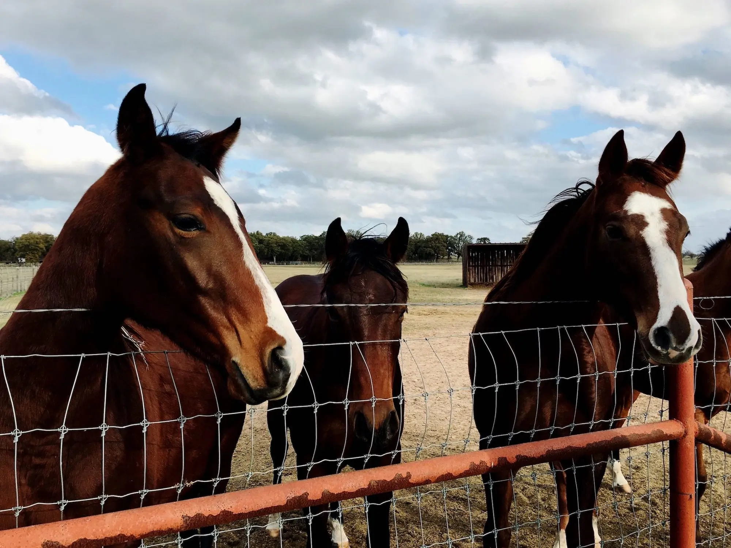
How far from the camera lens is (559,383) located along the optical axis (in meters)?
3.10

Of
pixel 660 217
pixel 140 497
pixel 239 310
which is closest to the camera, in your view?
pixel 239 310

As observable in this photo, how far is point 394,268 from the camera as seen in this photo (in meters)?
3.19

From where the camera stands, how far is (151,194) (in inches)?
72.6

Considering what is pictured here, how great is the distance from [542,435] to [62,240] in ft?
9.25

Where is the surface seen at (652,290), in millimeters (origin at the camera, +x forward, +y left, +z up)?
(2404, -1381, -80)

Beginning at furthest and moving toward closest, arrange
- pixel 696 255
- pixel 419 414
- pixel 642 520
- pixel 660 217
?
pixel 419 414 > pixel 696 255 > pixel 642 520 > pixel 660 217

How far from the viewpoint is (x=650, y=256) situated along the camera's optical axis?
2.46 m

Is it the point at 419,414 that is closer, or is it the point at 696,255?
the point at 696,255

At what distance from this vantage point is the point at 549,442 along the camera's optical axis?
1969mm

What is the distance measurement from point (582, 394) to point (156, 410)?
2.44 m

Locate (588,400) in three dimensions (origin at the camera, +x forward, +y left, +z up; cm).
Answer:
(309, -138, -78)

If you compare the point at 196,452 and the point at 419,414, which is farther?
the point at 419,414

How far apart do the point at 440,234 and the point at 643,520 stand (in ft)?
238

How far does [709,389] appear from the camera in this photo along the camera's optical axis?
13.7 feet

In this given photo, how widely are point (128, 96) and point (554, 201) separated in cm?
267

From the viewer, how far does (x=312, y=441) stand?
3.39 meters

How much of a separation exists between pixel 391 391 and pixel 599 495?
3.22 meters

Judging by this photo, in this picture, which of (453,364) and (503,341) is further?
(453,364)

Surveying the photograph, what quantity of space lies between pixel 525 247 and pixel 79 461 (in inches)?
110

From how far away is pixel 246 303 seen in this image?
1.76 meters

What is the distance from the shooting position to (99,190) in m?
1.99

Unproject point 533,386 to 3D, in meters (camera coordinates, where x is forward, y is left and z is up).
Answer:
(3.11, -1.04, -0.70)
